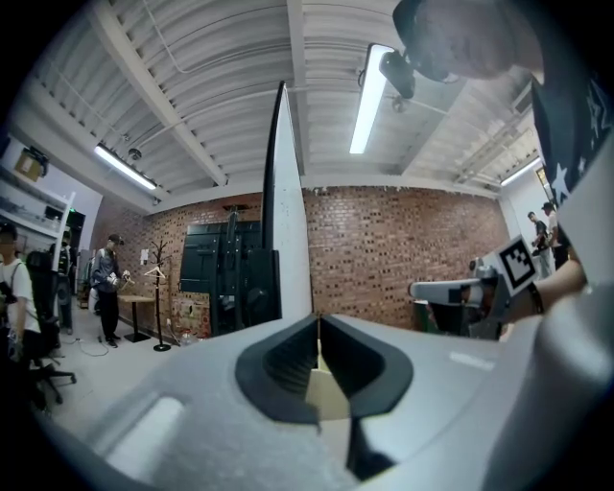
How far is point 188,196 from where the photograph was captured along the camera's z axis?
6.101 ft

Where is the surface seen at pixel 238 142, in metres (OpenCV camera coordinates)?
(-0.821, -1.174, 1.362)

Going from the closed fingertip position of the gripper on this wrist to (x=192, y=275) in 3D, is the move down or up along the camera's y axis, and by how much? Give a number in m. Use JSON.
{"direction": "down", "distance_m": 0.206}

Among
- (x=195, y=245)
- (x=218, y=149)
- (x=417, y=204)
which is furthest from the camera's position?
(x=417, y=204)

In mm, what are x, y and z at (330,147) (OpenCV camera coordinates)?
(252, -1188, 1565)

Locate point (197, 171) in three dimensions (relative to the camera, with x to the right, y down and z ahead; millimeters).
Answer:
(-1618, -1052, 1637)

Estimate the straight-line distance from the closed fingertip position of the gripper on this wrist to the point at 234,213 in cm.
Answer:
120.2

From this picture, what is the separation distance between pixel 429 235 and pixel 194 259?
2589 millimetres

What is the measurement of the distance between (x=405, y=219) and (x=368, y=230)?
0.544 meters

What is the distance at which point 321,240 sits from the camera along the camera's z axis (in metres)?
1.634

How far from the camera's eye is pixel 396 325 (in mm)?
1352

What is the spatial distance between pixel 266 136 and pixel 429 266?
96.60 inches

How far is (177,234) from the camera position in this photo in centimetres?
171.1

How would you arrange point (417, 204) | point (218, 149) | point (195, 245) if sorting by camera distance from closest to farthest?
point (195, 245), point (218, 149), point (417, 204)

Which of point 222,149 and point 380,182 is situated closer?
point 222,149

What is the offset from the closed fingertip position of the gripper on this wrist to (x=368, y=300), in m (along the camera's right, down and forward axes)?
(0.633, 0.561, 1.340)

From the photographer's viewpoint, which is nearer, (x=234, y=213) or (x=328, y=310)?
(x=234, y=213)

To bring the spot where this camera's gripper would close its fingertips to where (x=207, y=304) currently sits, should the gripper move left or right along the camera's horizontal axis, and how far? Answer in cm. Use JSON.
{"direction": "left", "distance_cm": 100.0}

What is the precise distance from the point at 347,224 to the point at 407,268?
0.881 meters

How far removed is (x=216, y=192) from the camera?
72.34 inches

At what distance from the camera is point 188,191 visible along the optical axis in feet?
6.132

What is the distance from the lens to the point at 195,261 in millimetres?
1012

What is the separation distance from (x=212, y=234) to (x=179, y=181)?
5.546 ft

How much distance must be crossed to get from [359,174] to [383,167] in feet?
1.397

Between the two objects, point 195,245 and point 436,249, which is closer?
point 195,245

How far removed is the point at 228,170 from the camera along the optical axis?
176.5cm

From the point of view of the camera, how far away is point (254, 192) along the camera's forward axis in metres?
1.798
